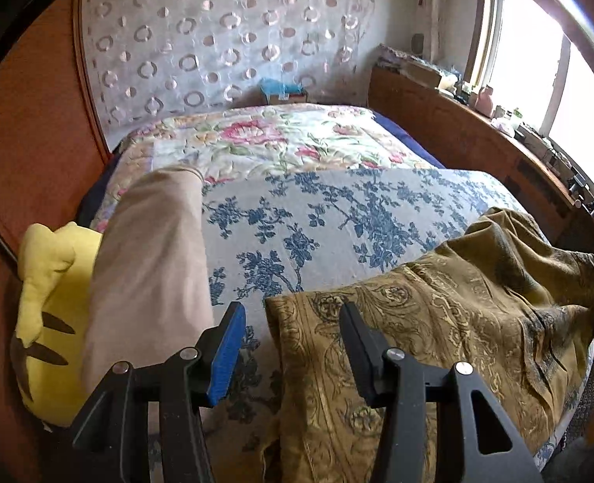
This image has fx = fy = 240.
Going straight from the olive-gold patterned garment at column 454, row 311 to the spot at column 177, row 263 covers 19.9 centimeters.
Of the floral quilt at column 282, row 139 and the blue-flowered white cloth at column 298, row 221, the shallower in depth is the blue-flowered white cloth.
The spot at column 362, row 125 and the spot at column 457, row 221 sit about 106.4 centimeters from each other.
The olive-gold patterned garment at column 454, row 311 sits 13.7 centimeters from the camera.
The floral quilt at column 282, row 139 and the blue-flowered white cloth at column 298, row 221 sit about 81.0 centimeters from each other.
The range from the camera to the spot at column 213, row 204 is 24.8 centimeters.
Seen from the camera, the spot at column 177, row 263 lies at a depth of 15.8 centimeters.
